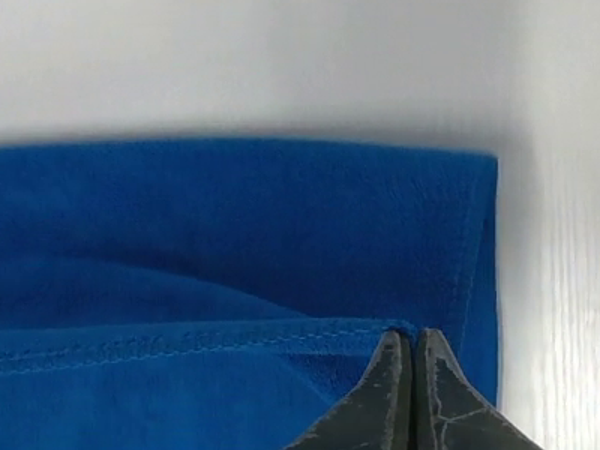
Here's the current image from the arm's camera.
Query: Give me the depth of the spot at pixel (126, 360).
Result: The range from the camera to the spot at pixel (126, 360) is 23.8 centimetres.
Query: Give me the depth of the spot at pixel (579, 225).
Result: The range from the camera to the spot at pixel (579, 225) is 20.4 centimetres.
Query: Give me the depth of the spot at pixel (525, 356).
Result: The range from the camera to the spot at pixel (525, 356) is 21.5 centimetres.
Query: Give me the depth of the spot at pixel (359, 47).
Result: The range from the camera to the spot at pixel (359, 47) is 21.8 centimetres.
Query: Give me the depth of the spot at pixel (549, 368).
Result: The range from the camera to the spot at pixel (549, 368) is 21.3 centimetres.
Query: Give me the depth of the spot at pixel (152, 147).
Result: The range from the camera to the spot at pixel (152, 147) is 24.0 centimetres.
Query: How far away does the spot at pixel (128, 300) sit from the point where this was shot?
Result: The range from the camera to the spot at pixel (128, 300) is 24.3 centimetres.
